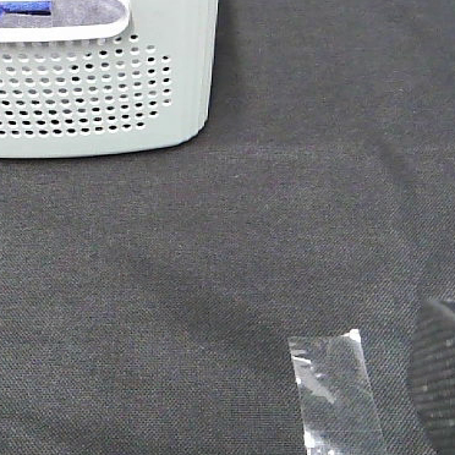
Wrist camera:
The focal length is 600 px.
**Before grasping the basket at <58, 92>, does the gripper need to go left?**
Yes

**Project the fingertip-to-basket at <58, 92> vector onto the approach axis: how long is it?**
0.307 meters

